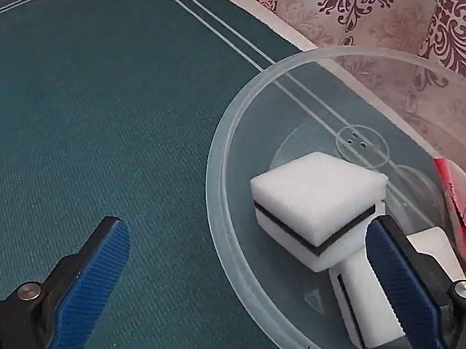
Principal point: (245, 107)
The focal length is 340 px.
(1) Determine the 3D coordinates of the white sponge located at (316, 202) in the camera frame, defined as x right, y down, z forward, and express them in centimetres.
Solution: [2.6, 3.0, 13.0]
